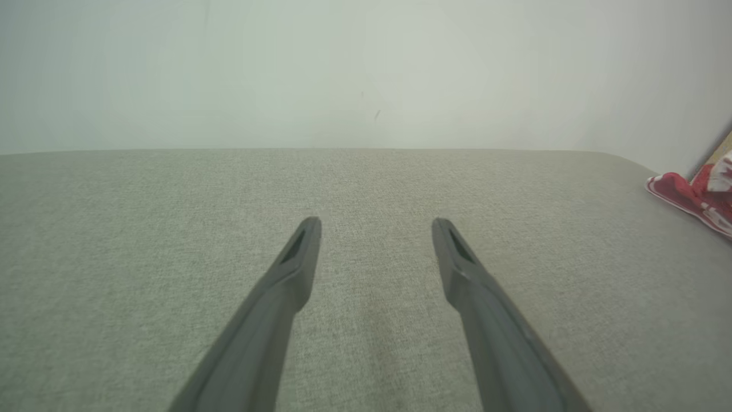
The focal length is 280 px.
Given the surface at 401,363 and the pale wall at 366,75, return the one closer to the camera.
surface at 401,363
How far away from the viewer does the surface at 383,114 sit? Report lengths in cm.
52.7
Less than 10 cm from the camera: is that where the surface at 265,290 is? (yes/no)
yes
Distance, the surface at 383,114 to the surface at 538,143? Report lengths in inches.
16.6
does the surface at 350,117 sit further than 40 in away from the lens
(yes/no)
no
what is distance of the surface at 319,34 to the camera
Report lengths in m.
0.425
